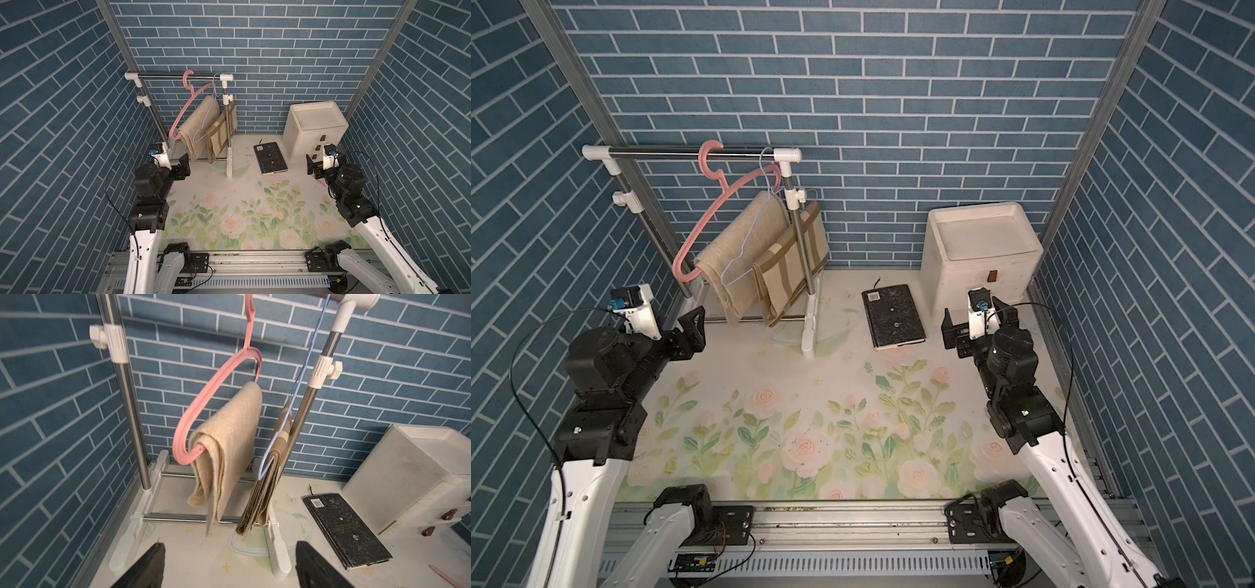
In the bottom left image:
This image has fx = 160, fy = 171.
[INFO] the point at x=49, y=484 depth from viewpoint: 31.1 cm
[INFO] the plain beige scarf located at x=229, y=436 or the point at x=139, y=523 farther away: the point at x=139, y=523
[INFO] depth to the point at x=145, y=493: 47.7 cm
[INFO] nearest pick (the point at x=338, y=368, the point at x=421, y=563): the point at x=338, y=368
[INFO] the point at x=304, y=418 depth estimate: 36.1 cm
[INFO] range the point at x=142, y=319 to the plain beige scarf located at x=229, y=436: 41.2 cm
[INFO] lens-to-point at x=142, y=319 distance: 42.8 cm
